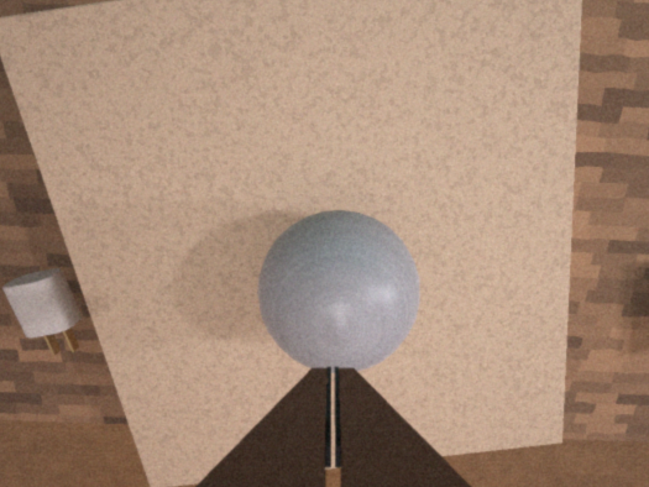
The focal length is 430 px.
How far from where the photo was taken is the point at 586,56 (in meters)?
0.232

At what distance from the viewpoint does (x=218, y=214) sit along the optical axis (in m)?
0.206

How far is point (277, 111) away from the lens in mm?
190

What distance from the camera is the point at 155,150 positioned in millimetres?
196

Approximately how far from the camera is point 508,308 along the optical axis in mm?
221

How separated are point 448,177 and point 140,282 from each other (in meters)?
0.158

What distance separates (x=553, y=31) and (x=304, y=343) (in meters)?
0.163

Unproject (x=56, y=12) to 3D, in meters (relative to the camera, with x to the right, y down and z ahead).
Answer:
(-0.109, -0.094, 0.178)

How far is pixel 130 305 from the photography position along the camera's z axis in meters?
0.222

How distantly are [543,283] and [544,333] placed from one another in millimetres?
29

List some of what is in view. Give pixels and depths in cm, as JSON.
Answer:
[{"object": "box", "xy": [293, 134], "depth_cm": 19.3}, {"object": "ball", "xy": [339, 291], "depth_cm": 14.8}, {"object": "charger", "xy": [45, 307], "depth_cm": 25.9}]

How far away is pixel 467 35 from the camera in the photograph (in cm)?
17.9

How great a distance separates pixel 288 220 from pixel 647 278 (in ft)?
0.776

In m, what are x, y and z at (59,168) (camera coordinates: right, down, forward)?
(-0.120, -0.034, 0.199)

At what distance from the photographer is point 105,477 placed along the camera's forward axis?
57.69 inches
